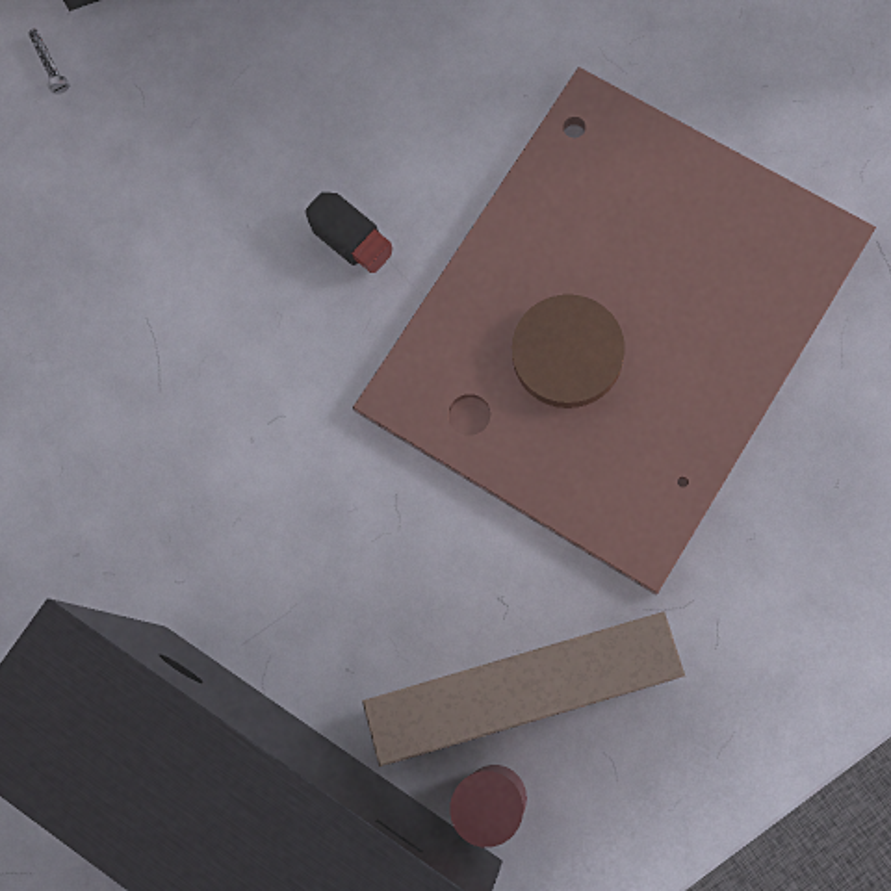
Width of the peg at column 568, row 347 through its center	5 cm
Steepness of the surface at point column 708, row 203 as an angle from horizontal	0 degrees
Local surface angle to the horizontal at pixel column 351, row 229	1 degree
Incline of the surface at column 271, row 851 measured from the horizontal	0 degrees
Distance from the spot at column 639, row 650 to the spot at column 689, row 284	18 cm
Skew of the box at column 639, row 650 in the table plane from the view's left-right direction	16 degrees
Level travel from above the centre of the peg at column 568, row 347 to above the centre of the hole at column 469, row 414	5 cm
